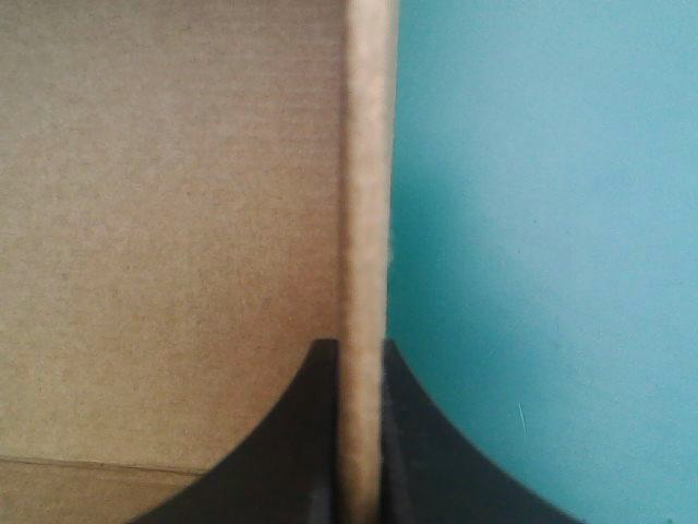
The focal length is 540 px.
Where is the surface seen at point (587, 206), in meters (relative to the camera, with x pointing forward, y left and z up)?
(0.267, -0.118, 0.015)

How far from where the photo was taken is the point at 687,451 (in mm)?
245

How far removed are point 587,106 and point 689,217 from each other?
0.234 ft

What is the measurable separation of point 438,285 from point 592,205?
0.084m

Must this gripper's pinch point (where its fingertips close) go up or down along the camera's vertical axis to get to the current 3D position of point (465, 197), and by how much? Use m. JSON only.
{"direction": "up", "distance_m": 0.053}

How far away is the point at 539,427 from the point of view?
262 mm

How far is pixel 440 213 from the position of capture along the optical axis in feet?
0.932

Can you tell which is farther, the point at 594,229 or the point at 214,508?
the point at 594,229

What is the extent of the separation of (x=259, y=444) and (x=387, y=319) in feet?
0.691

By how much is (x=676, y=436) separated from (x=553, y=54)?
0.630ft

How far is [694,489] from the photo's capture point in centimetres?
24.3

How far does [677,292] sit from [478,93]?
0.447 ft

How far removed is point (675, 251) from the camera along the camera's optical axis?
255mm

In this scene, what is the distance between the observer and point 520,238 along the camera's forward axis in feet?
0.895

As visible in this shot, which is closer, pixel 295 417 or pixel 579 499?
pixel 295 417

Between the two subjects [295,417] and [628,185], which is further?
[628,185]

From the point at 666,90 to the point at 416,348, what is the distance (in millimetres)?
176

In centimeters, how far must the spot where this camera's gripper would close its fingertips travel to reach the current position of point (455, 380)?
16.5

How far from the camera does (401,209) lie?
0.290m

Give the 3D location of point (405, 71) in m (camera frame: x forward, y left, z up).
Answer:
(0.297, -0.032, 0.091)

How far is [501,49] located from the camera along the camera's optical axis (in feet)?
0.936

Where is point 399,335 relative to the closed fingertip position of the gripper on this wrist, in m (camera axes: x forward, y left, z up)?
(0.160, -0.026, -0.020)

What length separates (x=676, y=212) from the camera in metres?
0.257

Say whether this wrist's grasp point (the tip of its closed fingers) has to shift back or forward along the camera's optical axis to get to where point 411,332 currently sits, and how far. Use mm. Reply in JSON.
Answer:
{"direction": "forward", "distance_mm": 159}

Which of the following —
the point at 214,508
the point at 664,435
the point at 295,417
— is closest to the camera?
the point at 214,508

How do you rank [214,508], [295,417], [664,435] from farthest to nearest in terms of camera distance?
[664,435], [295,417], [214,508]

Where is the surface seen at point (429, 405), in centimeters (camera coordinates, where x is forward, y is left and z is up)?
(9.1, -1.4, -2.8)
